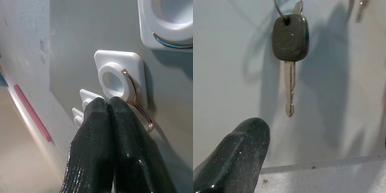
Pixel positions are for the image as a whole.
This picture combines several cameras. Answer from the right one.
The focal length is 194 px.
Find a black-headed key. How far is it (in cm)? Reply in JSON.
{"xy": [290, 42], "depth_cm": 14.4}
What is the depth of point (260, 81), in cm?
15.7
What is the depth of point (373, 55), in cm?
17.8
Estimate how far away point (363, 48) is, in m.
0.173
